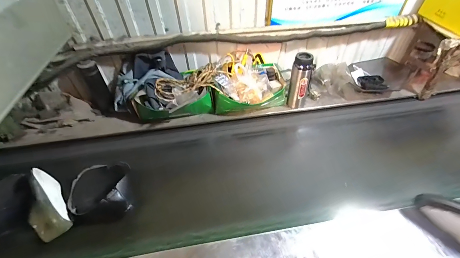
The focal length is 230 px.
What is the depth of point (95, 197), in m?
0.67
